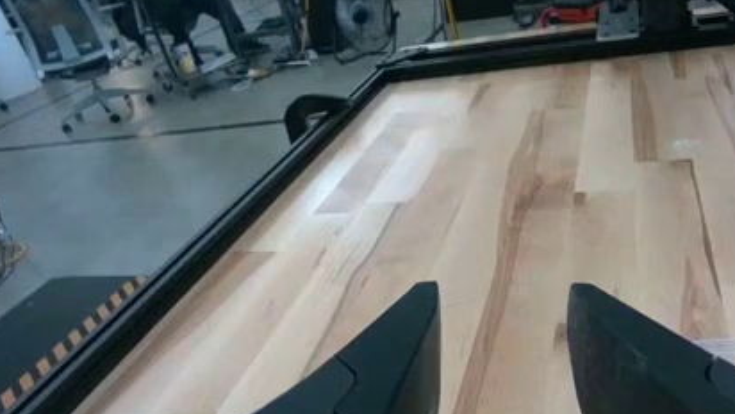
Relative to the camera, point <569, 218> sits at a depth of 0.372 metres.
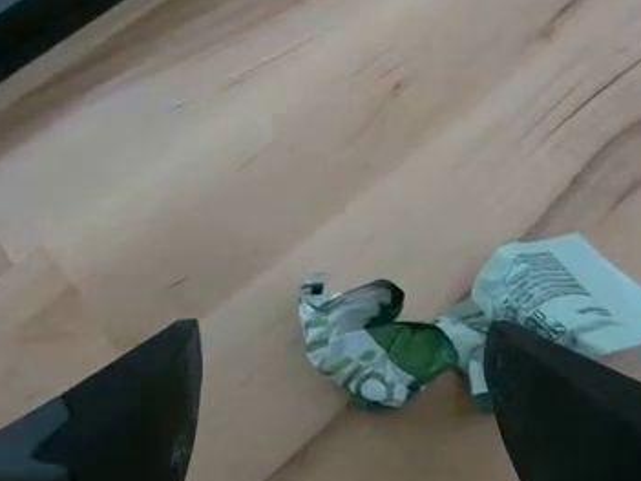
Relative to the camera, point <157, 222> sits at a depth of 0.155 metres.
